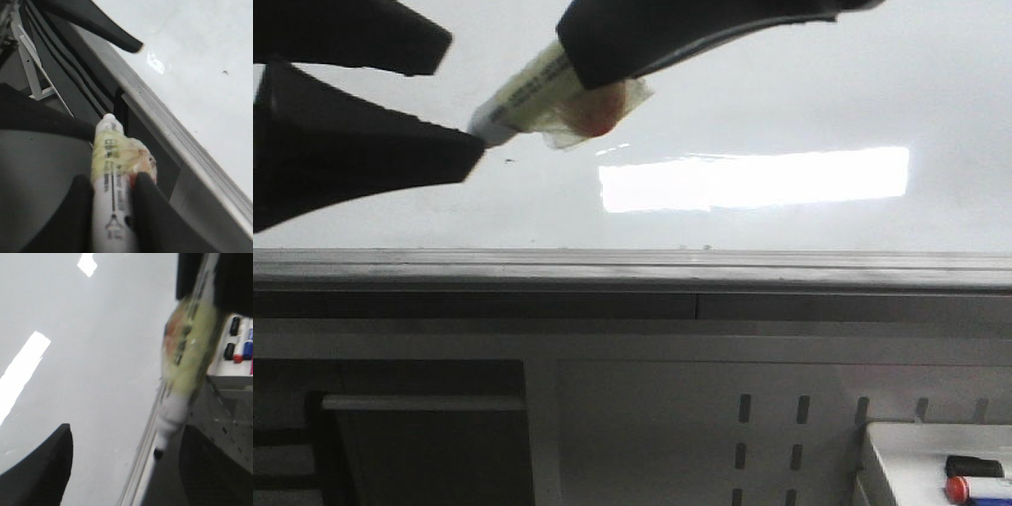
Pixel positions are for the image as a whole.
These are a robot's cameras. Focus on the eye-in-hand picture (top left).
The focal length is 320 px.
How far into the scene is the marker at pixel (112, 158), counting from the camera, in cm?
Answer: 12 cm
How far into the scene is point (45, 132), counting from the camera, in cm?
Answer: 17 cm
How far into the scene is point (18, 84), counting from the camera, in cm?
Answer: 124 cm
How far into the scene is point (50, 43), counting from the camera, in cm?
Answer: 66 cm
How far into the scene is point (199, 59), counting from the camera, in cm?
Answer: 28 cm
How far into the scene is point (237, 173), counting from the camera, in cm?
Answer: 25 cm
